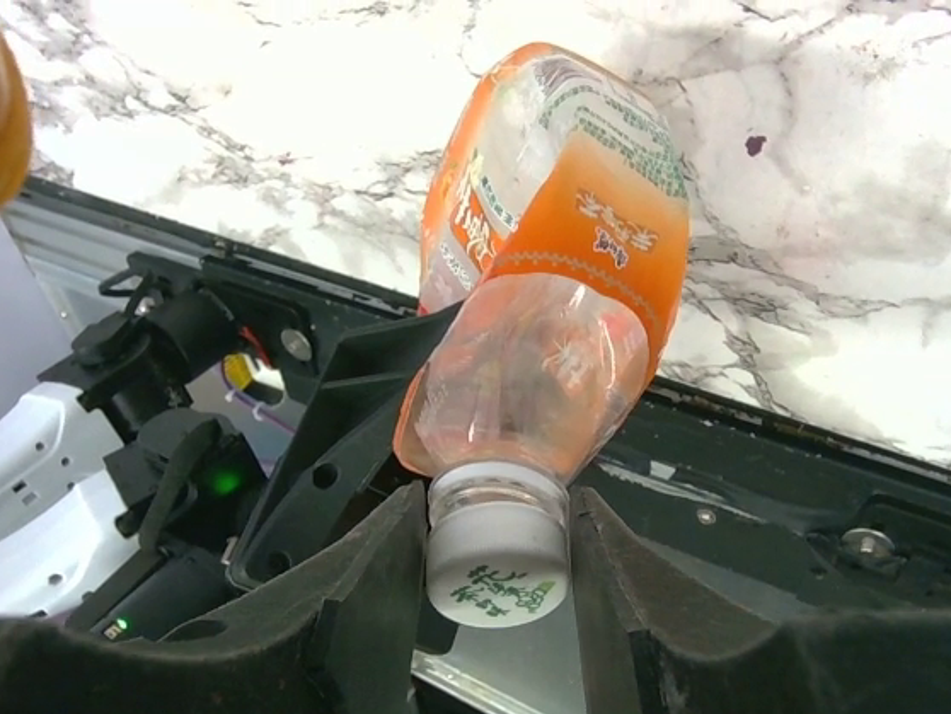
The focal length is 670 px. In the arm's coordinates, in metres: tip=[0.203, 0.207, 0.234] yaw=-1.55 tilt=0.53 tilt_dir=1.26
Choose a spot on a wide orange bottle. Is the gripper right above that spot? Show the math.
Wide orange bottle: pixel (549, 350)
Going straight down, the gripper lands at: (749, 169)
Gap right in the picture ≈ -0.004 m
Gap up in the picture ≈ 0.020 m (measured in the arm's xy plane; from this camera angle, the point appears below the landing spot)
Picture right, in the arm's axes = (cos(yaw), sin(yaw)) = (cos(-1.55), sin(-1.55)) = (0.021, -1.000)
Picture up, in the arm's axes = (-sin(yaw), cos(yaw)) = (1.000, 0.021)
Move = gap right × picture right + gap up × picture up = -0.004 × (0.021, -1.000) + 0.020 × (1.000, 0.021) = (0.020, 0.004) m
Goal = tip + move = (0.203, 0.207) + (0.020, 0.004) = (0.223, 0.211) m
Length of the move = √(0.020² + 0.004²) = 0.02040 m
Lined up (within 0.02 m)? 0.02040 ≥ 0.02, so no
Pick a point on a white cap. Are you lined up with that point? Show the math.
White cap: pixel (496, 554)
Going straight down, the gripper lands at: (749, 169)
Gap right in the picture ≈ 0.010 m (measured in the arm's xy plane; from this camera angle, the point appears left of the landing spot)
Gap up in the picture ≈ 0.007 m (measured in the arm's xy plane; from this camera angle, the point appears below the landing spot)
Picture right, in the arm's axes = (cos(yaw), sin(yaw)) = (cos(-1.55), sin(-1.55)) = (0.021, -1.000)
Picture up, in the arm's axes = (-sin(yaw), cos(yaw)) = (1.000, 0.021)
Move = gap right × picture right + gap up × picture up = 0.010 × (0.021, -1.000) + 0.007 × (1.000, 0.021) = (0.007, -0.010) m
Goal = tip + move = (0.203, 0.207) + (0.007, -0.010) = (0.210, 0.197) m
Length of the move = √(0.007² + (-0.010)²) = 0.012 m
Lined up (within 0.02 m)? 0.012 < 0.02, so yes
